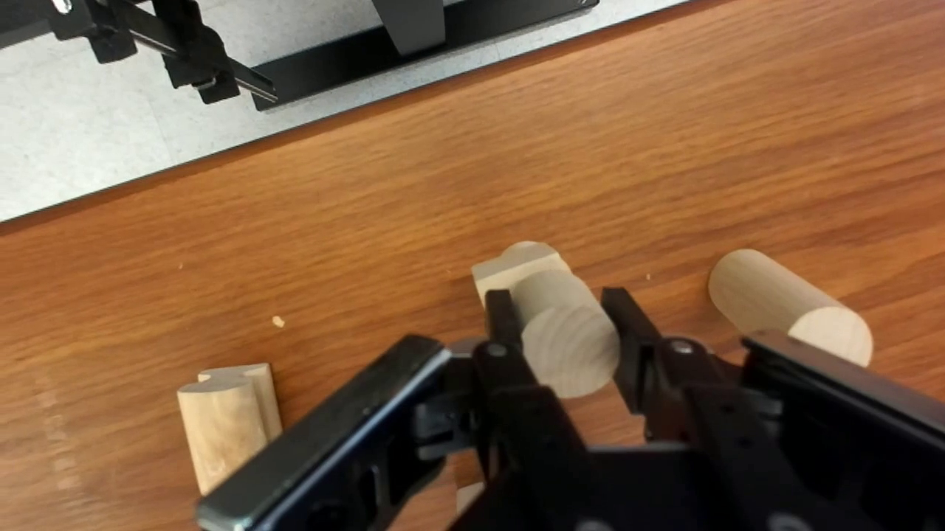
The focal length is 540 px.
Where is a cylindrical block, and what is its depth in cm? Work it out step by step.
Position in the image: (765, 299)
Edges: (713, 268), (867, 363)
Size in the image = sqrt((867 - 713)**2 + (363 - 268)**2) = 181 px
Real size ~ 7.0 cm
Distance = focal length * real size / size in the image = 540 * 7.0 / 181 = 20.9 cm
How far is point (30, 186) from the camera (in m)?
0.91
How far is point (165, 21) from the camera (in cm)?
27.0
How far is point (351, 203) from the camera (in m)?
0.24
